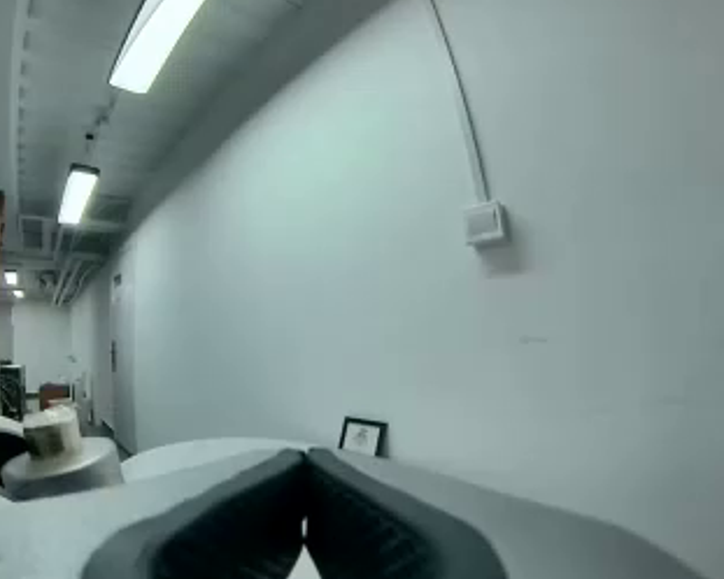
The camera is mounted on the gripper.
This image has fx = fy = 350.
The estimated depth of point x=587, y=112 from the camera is 2.2 ft.
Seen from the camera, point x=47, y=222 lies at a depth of 9.1 ft.
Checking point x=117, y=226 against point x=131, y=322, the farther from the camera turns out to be point x=117, y=226.
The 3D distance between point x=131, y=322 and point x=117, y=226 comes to 4.0 ft.
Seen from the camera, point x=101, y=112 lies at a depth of 5.9 ft.
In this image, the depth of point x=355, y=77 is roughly 3.7 ft.
